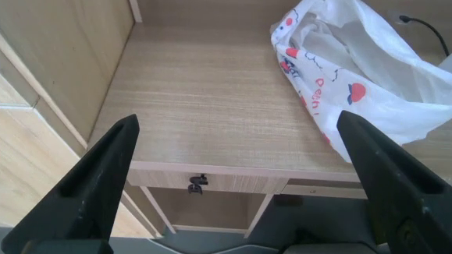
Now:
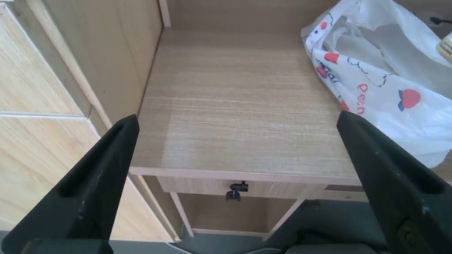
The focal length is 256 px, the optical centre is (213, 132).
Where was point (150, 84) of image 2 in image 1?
[115, 78]
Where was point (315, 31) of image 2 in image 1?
[281, 27]
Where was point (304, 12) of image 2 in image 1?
[276, 9]
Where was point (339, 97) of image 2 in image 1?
[299, 91]
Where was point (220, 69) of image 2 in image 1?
[187, 64]
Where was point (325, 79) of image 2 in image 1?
[287, 74]
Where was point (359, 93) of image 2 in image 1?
[316, 87]
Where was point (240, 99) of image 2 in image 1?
[203, 93]
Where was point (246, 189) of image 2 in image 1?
[206, 182]
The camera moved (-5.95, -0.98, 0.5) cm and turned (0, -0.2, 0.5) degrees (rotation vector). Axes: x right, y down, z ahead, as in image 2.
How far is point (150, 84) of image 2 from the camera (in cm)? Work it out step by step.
Same point in image 1: (115, 78)
Lens distortion: small
Without the rotation = (115, 78) rotated by (0, 0.2, -0.5) degrees = (116, 79)
Parallax in x = 116 - 150 = -34 px
Pixels from centre = 116 - 213 = -97 px
Depth = (focal length · move right - pixels from centre · move ahead) / parallax = (256 · (-5.95) - (-97) · 0.5) / (-34) = (-1523.2 - (-48.5)) / (-34) = -1474.7 / (-34) = 43.4 cm
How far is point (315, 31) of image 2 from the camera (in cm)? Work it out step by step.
Same point in image 1: (281, 27)
Lens distortion: small
Without the rotation = (281, 27) rotated by (0, 0.2, -0.5) degrees = (281, 26)
Parallax in x = 281 - 315 = -34 px
Pixels from centre = 281 - 213 = 68 px
Depth = (focal length · move right - pixels from centre · move ahead) / parallax = (256 · (-5.95) - 68 · 0.5) / (-34) = (-1523.2 - 34) / (-34) = -1557.2 / (-34) = 45.8 cm
